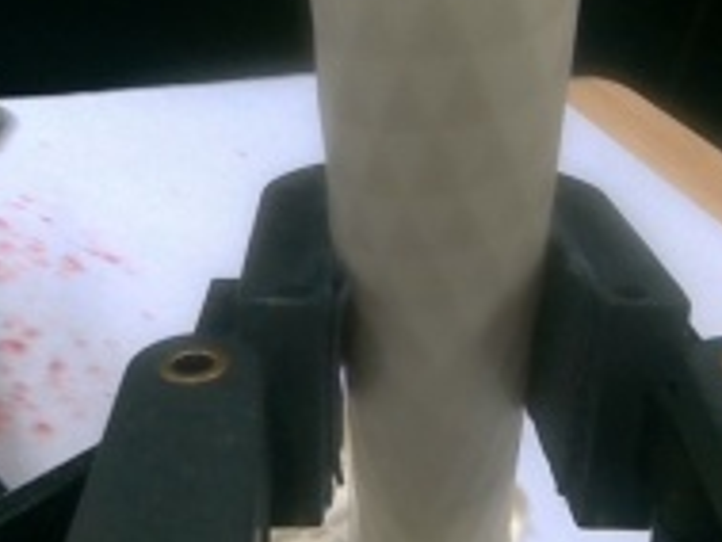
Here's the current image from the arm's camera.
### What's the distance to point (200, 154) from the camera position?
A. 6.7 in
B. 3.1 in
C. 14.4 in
C

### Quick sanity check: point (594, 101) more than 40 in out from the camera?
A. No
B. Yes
A

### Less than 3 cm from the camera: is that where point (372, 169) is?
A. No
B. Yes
A

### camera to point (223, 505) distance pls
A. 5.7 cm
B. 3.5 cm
A

